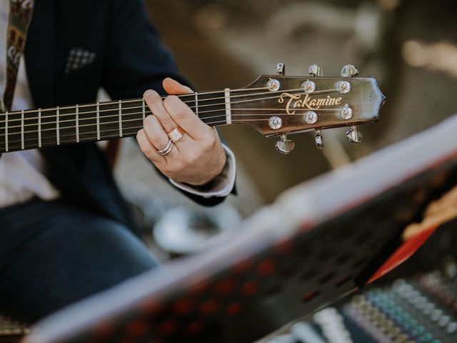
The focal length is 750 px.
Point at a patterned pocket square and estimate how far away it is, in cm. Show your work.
Location: (78, 59)
Opposite edges: (65, 67), (93, 52)
Size in pixels = √((93 - 65)² + (67 - 52)²) = 32 px
Physical size ≈ 4.6 cm
Distance = focal length × physical size / size in pixels = 750 × 4.6 / 32 = 107.8 cm
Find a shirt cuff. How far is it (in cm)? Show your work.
Location: (217, 182)
Opposite edges: (188, 192), (235, 168)
Size in pixels = √((235 - 188)² + (192 - 168)²) = 53 px
Physical size ≈ 7.2 cm
Distance = focal length × physical size / size in pixels = 750 × 7.2 / 53 = 101.9 cm
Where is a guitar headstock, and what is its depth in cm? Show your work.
Location: (310, 103)
Opposite edges: (233, 109), (384, 99)
Size in pixels = √((384 - 233)² + (109 - 99)²) = 151 px
Physical size ≈ 17.8 cm
Distance = focal length × physical size / size in pixels = 750 × 17.8 / 151 = 88.4 cm
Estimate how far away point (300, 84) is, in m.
0.881
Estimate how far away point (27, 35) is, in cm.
104.2
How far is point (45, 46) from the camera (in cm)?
105.4
